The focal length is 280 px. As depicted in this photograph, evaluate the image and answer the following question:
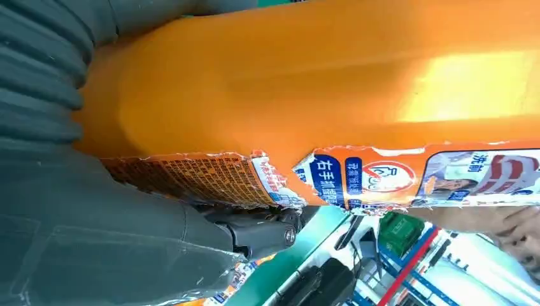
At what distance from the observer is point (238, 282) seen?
0.45m

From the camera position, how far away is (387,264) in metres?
2.73
